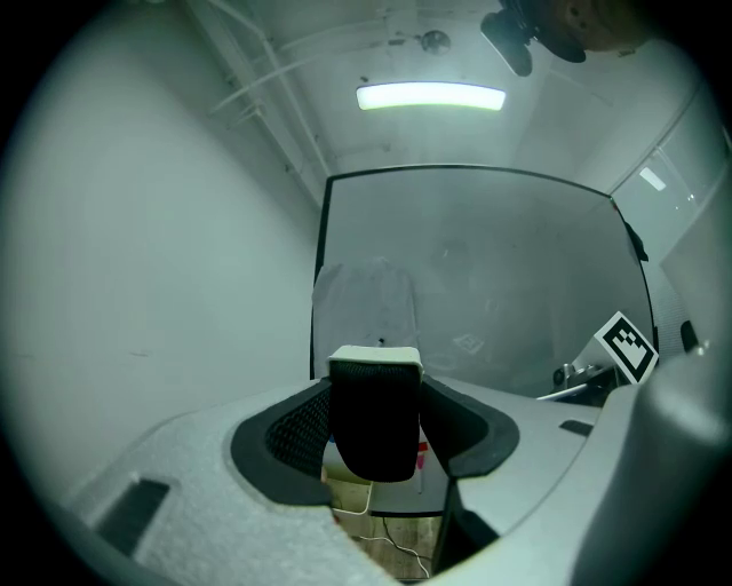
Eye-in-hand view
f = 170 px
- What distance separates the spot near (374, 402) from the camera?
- Approximately 8.4 cm
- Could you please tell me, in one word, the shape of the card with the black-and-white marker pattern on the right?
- Square
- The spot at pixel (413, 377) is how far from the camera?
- Approximately 8.2 cm
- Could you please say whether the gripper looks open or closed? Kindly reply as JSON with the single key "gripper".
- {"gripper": "open"}
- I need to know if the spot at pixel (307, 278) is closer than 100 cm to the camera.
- No
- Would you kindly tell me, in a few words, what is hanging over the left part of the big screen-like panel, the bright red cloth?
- The cloth is grey, not red.
